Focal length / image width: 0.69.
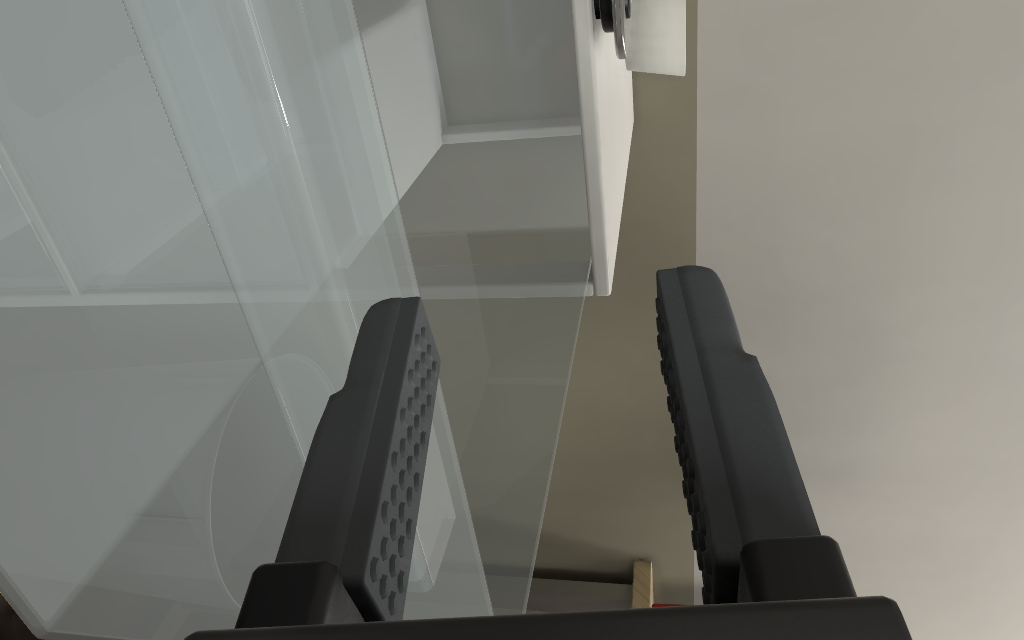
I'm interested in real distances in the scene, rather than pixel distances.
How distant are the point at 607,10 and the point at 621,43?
0.067ft

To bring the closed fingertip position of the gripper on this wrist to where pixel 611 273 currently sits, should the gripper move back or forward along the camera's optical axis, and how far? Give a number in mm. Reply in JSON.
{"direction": "forward", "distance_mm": 377}

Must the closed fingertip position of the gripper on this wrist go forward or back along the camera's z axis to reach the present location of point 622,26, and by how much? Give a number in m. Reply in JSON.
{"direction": "forward", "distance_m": 0.266}

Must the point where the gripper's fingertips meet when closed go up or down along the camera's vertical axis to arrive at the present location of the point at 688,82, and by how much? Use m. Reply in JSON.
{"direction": "up", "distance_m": 0.261}

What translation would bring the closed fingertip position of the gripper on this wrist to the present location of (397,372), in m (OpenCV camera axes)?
(-0.023, 0.009, -0.018)

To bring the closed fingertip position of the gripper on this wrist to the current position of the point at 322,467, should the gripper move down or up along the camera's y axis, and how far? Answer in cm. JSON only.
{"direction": "down", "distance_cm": 2.1}

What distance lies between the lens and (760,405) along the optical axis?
3.75 inches

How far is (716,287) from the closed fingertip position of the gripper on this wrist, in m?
0.032

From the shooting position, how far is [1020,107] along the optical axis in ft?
2.442

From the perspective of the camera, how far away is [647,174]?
85.6 cm

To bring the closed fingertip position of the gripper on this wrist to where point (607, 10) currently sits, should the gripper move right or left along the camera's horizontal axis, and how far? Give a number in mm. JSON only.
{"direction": "right", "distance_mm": 48}

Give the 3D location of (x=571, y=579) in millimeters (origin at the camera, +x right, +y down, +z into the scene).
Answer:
(107, 467, 1291)

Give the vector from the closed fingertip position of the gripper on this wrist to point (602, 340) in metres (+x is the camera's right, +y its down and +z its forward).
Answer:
(0.120, 0.029, 0.867)

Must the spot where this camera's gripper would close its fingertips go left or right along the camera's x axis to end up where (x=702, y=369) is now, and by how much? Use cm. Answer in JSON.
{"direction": "right", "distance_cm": 2.2}

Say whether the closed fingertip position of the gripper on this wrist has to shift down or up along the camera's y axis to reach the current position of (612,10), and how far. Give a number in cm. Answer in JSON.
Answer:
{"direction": "up", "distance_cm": 16.9}

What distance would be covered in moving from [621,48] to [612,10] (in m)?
0.022

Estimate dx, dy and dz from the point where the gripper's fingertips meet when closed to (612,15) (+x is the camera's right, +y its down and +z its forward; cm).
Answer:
(5.1, -17.2, 27.5)

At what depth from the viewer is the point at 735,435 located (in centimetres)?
9.2

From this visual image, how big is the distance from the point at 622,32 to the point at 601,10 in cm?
1.9

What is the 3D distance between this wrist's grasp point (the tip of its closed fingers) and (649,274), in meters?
0.818
